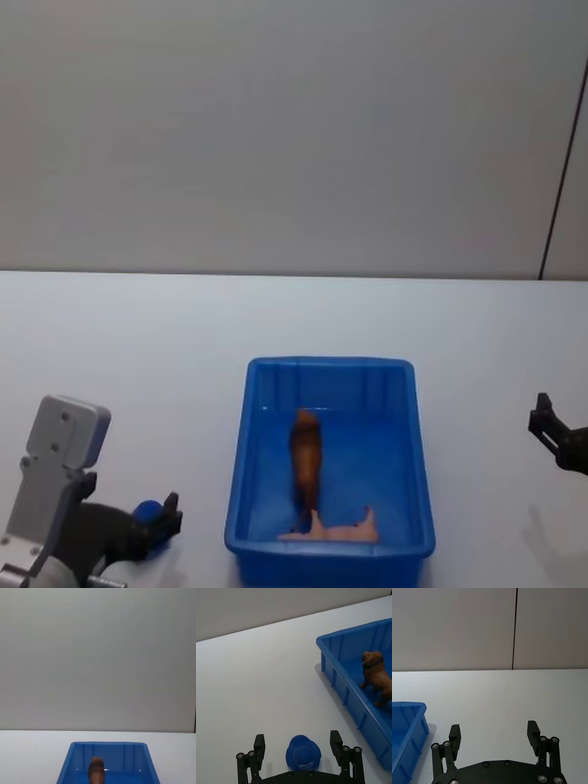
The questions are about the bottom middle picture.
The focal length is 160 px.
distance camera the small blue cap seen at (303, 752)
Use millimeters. Approx. 199 millimeters
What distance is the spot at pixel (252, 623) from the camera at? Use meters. Approx. 0.495 meters
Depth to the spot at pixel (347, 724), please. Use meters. Approx. 0.253 meters
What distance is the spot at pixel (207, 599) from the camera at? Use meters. Approx. 0.418 meters
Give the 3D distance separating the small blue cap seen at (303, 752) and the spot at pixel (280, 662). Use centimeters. Approx. 22.1 centimeters
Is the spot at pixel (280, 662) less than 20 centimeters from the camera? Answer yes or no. No
